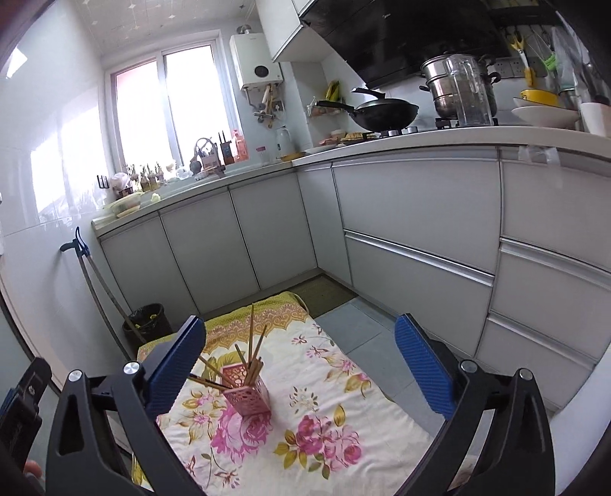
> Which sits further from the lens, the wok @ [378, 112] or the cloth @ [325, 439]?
wok
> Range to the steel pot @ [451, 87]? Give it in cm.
45
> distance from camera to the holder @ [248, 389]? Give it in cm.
38
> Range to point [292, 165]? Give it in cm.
128
